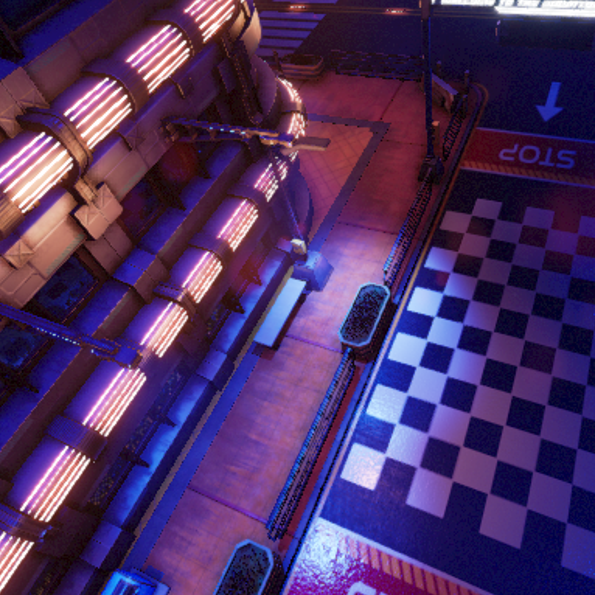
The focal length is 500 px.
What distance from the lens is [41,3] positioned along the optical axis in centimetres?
878

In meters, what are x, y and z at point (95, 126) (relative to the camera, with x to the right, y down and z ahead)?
(-3.34, -2.90, 8.56)

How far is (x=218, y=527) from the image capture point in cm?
1343

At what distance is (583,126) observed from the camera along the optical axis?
1863 centimetres

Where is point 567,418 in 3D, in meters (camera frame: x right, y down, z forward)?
(7.21, 3.19, 12.76)

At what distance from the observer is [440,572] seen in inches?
461

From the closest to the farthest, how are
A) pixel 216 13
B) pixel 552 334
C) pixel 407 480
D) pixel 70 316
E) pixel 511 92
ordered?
pixel 216 13 < pixel 70 316 < pixel 407 480 < pixel 552 334 < pixel 511 92

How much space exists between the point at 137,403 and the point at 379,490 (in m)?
6.42

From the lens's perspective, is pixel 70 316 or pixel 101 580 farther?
pixel 101 580

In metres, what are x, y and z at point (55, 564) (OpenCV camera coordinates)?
(-5.52, 6.13, 12.84)

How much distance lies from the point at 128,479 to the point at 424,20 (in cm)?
1522

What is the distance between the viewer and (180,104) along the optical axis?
11.2 metres

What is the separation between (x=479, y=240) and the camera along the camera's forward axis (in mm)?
16703

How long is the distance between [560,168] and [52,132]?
17.0m

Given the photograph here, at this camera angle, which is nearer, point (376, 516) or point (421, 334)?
point (376, 516)

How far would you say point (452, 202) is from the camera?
18.0m

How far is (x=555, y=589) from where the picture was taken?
10.9 meters

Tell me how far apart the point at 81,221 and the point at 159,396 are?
6334 mm

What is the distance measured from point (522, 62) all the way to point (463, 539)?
20839 mm

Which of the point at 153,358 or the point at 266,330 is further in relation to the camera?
the point at 266,330

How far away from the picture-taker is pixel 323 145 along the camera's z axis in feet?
38.0

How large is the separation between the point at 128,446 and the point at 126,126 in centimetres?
828

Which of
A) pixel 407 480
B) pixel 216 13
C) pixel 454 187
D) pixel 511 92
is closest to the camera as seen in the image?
pixel 216 13
